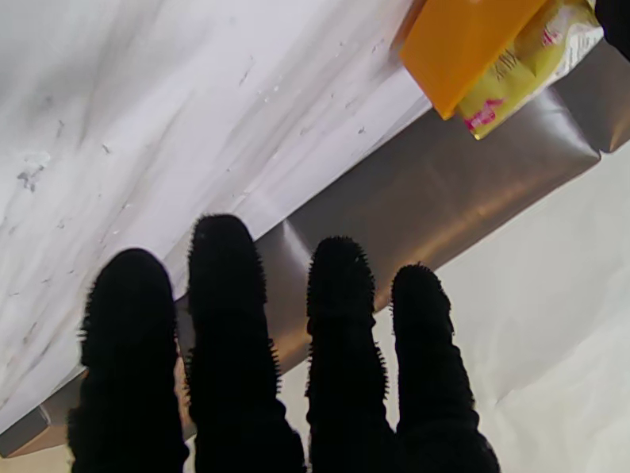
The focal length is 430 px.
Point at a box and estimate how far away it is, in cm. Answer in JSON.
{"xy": [470, 36], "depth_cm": 27.1}
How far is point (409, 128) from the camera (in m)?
0.59
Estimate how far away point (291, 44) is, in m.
0.24
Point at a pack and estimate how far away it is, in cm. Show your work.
Position in the image: (518, 74)
Edge pixels: (510, 44), (554, 80)
Size in the image = sqrt((554 - 510)^2 + (80 - 44)^2) = 57 px
Actual size ≈ 3.7 cm
Distance = focal length * actual size / size in the image = 430 * 3.7 / 57 = 27.9 cm
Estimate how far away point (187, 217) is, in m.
0.36
